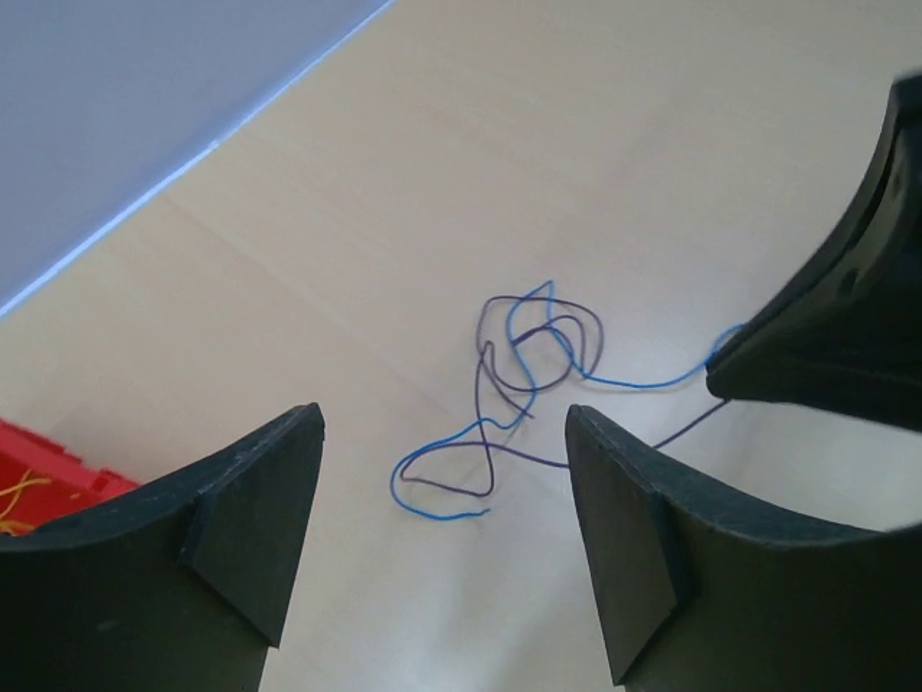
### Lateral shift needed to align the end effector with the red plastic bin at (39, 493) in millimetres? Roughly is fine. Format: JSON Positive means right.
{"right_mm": -260}

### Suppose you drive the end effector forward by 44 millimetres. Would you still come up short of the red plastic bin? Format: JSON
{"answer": true}

